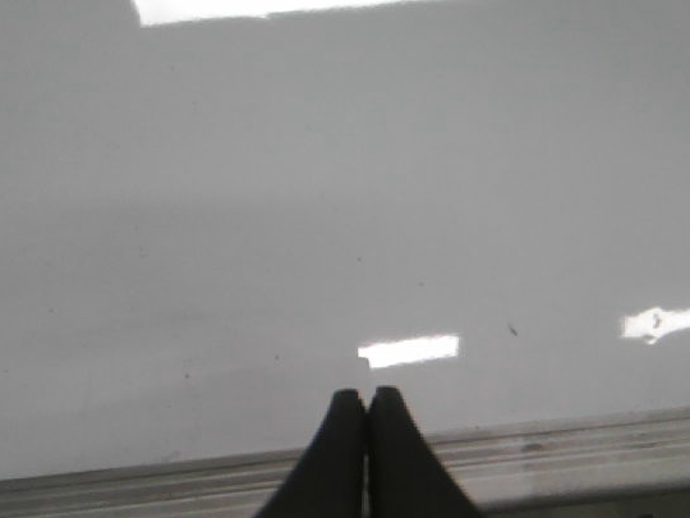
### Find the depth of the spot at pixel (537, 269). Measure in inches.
about 6.7 inches

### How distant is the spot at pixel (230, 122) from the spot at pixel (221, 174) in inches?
about 0.6 inches

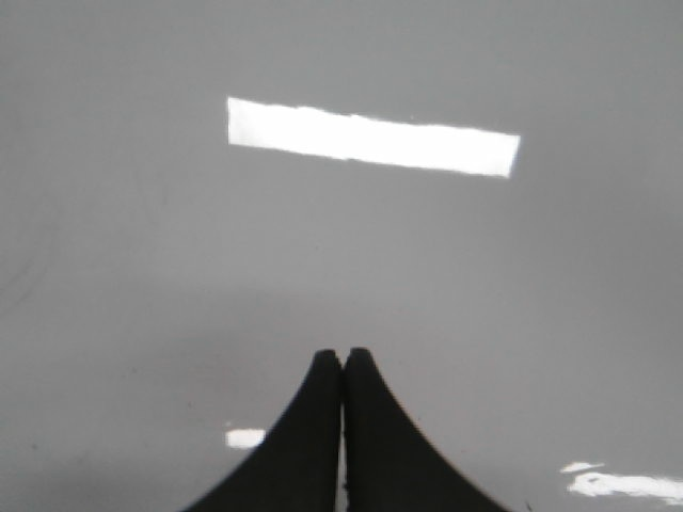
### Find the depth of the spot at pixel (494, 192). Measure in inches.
about 8.3 inches

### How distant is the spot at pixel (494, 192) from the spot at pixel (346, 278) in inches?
about 2.8 inches

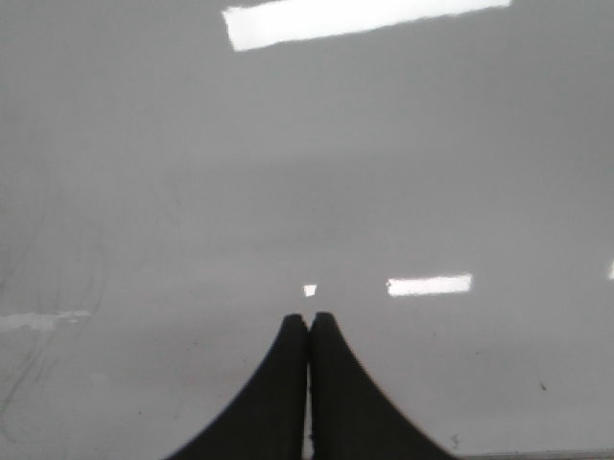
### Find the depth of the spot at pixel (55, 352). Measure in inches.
about 8.1 inches

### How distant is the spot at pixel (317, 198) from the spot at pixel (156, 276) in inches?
about 3.0 inches

